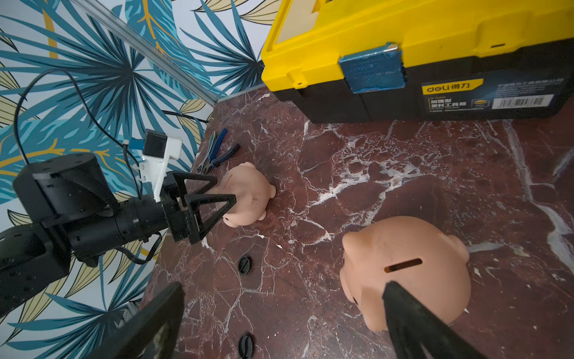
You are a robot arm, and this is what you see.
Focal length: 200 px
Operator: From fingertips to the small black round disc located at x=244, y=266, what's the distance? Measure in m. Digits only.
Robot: 0.356
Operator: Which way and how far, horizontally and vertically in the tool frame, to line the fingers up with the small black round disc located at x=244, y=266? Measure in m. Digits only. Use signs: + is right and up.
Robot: [-0.082, -0.254]
